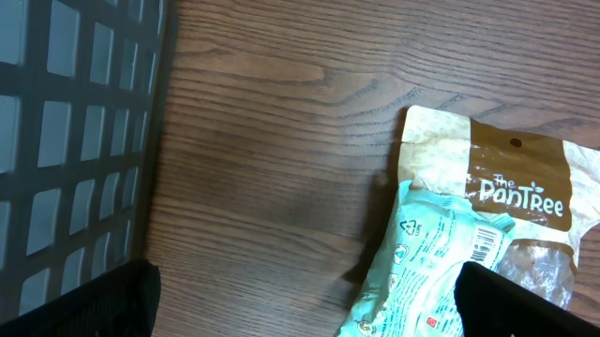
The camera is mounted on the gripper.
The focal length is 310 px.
Measuring distance in pixels from the image's bottom edge, which of the PanTree pouch at (526, 174) or the teal packet at (441, 235) is farther?
A: the PanTree pouch B: the teal packet
Answer:
A
If someone wants to set a spoon beside the teal packet at (441, 235) on the same side as the gripper, which side, right or left, in the camera's view should they use?
A: right B: left
Answer:
B
If the gripper swept sideways toward the PanTree pouch at (526, 174), which of its sides, left or right, would the gripper reach first, as seen from the camera?
A: left B: right
Answer:
A
